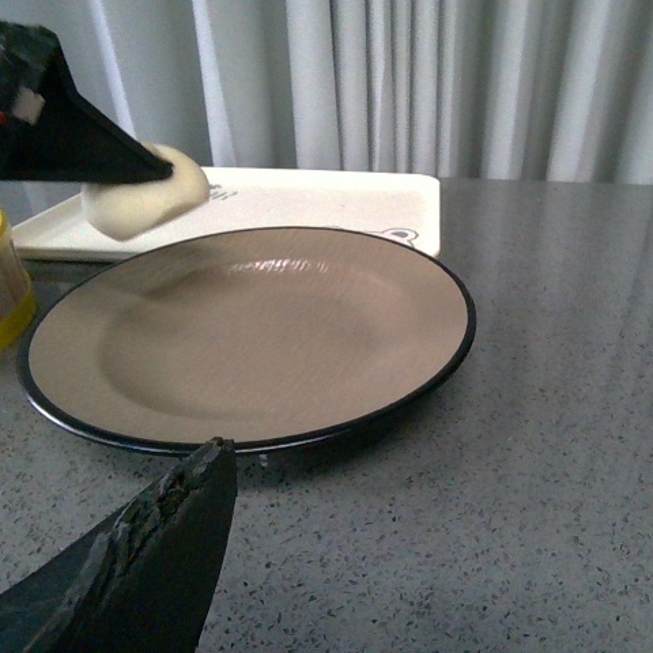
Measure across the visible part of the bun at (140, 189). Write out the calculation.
Real size ≈ 6.5 cm
Edge pixels: (86, 217), (195, 163)
Apparent size = sqrt((195 - 86)^2 + (217 - 163)^2) = 122 px
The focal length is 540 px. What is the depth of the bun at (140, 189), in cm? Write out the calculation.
Distance = focal length * real size / apparent size = 540 * 6.5 / 122 = 28.8 cm
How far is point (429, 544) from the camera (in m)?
0.216
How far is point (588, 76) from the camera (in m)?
0.638
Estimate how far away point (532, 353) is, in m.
0.343
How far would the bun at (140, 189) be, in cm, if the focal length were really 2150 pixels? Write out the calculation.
Distance = focal length * real size / apparent size = 2150 * 6.5 / 122 = 114.5 cm
